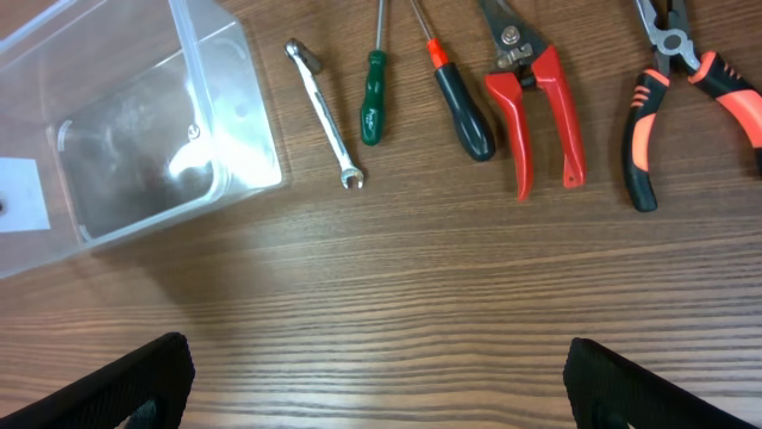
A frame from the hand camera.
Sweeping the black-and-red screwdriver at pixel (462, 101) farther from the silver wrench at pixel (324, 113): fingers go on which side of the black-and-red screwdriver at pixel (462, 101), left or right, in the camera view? left
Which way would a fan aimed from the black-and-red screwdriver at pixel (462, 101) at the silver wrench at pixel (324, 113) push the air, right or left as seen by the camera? left
